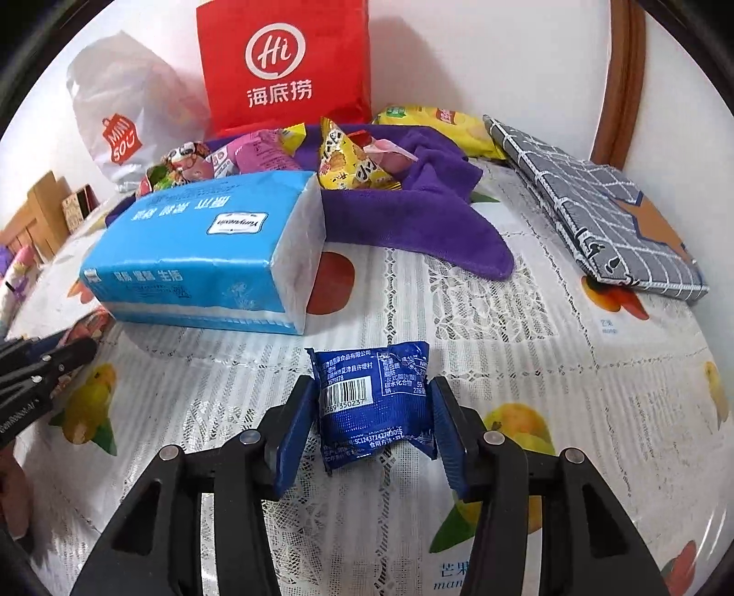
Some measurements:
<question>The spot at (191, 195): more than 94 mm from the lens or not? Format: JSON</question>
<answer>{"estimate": true}</answer>
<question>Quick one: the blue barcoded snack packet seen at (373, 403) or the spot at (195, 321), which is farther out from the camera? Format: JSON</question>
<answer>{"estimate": "spot at (195, 321)"}</answer>
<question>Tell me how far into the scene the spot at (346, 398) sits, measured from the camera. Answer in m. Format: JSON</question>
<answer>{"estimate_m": 0.11}</answer>
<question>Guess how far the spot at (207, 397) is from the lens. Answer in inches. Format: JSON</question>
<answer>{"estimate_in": 5}</answer>
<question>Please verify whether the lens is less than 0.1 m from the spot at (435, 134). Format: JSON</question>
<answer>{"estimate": false}</answer>
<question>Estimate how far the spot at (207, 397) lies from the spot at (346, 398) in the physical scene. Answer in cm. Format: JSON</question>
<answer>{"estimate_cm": 7}</answer>
